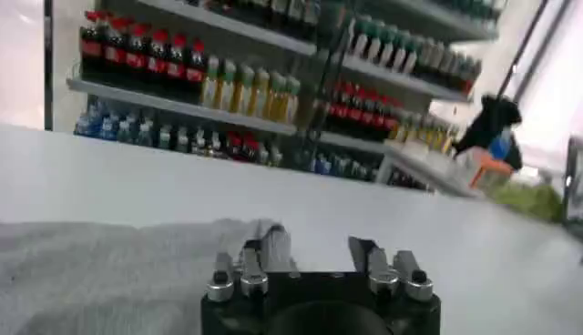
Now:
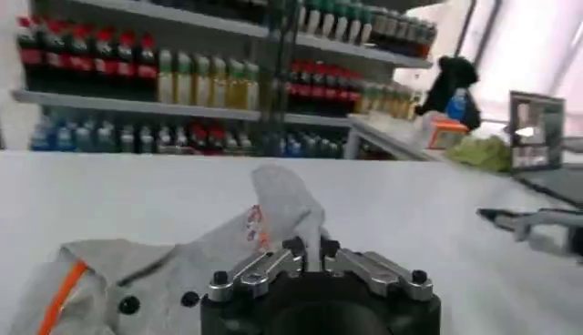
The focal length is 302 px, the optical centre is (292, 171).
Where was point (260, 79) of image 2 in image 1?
[300, 95]
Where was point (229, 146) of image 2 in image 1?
[261, 156]
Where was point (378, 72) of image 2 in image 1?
[416, 102]
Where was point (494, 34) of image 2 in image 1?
[537, 77]
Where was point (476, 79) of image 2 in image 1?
[520, 121]
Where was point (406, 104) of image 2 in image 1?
[442, 137]
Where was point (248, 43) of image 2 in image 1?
[291, 58]
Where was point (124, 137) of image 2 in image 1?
[162, 134]
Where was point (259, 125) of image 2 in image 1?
[293, 140]
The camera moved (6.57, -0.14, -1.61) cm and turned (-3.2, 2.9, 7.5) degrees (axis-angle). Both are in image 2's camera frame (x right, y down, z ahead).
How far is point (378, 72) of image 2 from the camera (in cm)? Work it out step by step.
Same point in image 1: (416, 102)
Lens distortion: small
Without the rotation = (416, 102) rotated by (3.2, -2.9, -7.5) degrees = (389, 71)
Shift in x = 389 - 378 = 11 px
Pixels from centre = 389 - 292 = 97 px
Depth = (focal length * move right - pixels from centre * move ahead) / shift = (302 * 6.57 - 97 * (-1.61)) / 11 = (1984.14 - (-156.17)) / 11 = 2140.31 / 11 = 194.6 cm
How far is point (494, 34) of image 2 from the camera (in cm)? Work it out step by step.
Same point in image 1: (537, 77)
Lens distortion: small
Without the rotation = (537, 77) rotated by (3.2, -2.9, -7.5) degrees = (503, 32)
Shift in x = 503 - 494 = 9 px, too small to triangulate
Depth ≈ 253.5 cm
